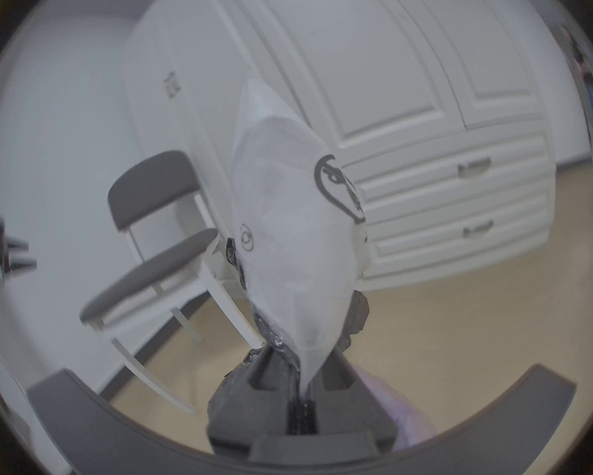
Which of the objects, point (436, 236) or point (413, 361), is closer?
point (413, 361)

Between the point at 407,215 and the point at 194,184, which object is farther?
the point at 194,184

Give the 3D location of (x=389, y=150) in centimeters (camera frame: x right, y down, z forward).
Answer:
(23.8, -21.9, 37.5)

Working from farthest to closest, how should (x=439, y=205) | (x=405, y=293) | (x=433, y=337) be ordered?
(x=405, y=293) → (x=439, y=205) → (x=433, y=337)

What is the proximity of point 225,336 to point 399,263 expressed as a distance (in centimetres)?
75.7

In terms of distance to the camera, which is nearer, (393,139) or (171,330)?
(393,139)

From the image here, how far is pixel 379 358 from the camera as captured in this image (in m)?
0.362

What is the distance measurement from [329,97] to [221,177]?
1.442 ft

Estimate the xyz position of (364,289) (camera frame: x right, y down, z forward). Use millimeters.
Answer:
(255, 194, 604)

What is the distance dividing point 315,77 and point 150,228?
109.4 centimetres

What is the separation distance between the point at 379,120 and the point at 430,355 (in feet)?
1.938

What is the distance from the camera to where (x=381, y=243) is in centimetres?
49.5

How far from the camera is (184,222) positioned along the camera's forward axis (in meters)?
0.751

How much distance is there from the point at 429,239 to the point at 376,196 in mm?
214

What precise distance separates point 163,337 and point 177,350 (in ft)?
0.505

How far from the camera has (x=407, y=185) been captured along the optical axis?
39.6 centimetres

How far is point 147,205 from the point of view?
507 mm

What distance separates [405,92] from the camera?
294 millimetres

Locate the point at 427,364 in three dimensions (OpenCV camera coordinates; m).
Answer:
(0.306, 0.298, 0.282)

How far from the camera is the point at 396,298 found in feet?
1.678

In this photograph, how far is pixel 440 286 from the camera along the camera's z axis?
0.450 m

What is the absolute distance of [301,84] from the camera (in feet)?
1.185

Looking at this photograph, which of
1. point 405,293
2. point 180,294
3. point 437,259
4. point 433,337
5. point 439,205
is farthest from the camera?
point 405,293
